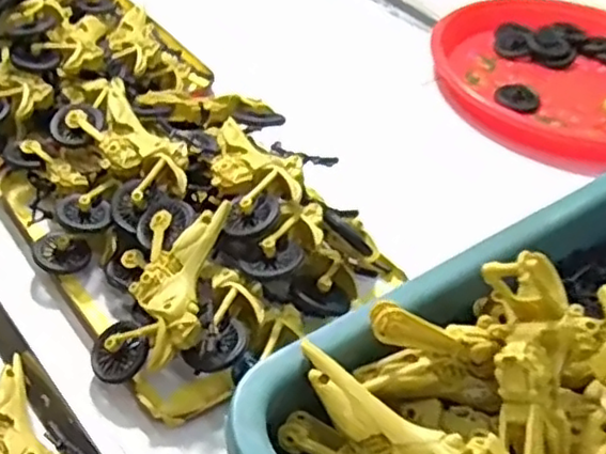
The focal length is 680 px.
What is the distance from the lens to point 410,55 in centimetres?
71.8

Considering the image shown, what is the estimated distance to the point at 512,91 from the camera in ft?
2.214

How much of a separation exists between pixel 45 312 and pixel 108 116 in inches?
5.53

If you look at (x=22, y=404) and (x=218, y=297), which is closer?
(x=22, y=404)

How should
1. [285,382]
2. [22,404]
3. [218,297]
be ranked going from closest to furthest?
[285,382] → [22,404] → [218,297]

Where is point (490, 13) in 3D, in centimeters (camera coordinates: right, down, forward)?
(17.9, -21.1, 76.3)

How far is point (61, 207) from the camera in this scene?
1.395ft

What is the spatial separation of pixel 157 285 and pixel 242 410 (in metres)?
0.131

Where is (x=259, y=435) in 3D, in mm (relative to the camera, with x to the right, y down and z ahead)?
(-18, 84, 270)

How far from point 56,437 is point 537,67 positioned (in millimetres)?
579

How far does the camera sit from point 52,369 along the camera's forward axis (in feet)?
1.237

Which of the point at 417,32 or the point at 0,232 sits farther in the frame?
the point at 417,32

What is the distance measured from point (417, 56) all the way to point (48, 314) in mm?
460

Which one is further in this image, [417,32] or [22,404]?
[417,32]

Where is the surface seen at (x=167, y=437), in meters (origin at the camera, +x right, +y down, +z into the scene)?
(-0.077, 0.119, 0.372)

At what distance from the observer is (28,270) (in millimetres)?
437

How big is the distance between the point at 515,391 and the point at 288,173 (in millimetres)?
191

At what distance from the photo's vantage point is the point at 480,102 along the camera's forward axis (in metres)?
0.673

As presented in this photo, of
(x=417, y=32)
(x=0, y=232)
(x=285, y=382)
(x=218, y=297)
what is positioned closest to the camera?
(x=285, y=382)

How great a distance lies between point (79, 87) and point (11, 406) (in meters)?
0.278

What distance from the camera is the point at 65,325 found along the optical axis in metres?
0.418

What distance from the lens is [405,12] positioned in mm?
782

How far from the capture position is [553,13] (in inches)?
30.12
